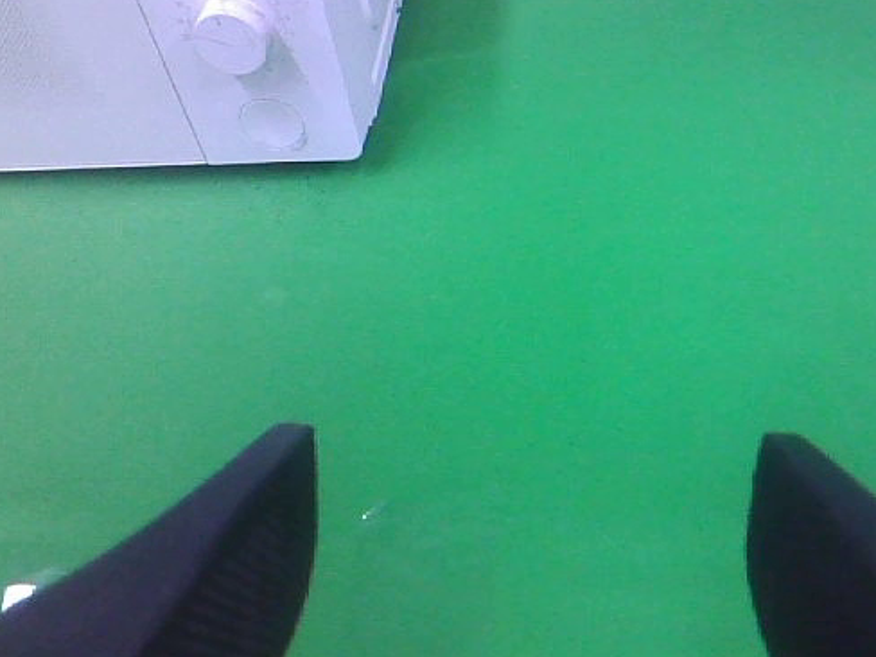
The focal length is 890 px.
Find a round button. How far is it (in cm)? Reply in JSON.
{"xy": [273, 124], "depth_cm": 50.0}
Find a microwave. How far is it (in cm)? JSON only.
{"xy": [169, 11], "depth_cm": 45.1}
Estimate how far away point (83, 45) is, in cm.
46.6
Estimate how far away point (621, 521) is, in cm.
37.9
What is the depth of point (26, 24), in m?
0.456
